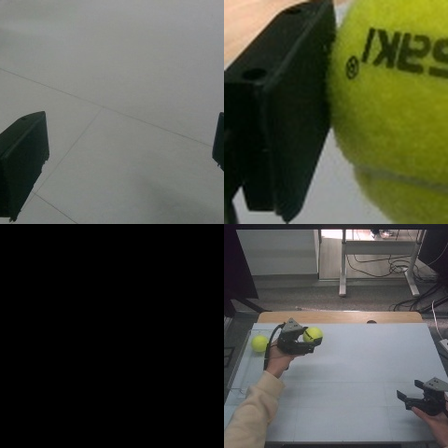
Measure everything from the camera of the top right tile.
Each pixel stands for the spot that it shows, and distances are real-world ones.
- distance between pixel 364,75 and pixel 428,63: 1.5 centimeters
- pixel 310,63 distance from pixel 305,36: 0.6 centimeters
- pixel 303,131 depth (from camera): 9.4 centimeters
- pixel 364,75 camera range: 9.1 centimeters
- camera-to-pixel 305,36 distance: 9.5 centimeters
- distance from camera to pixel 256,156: 8.6 centimeters
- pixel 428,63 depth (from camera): 8.1 centimeters
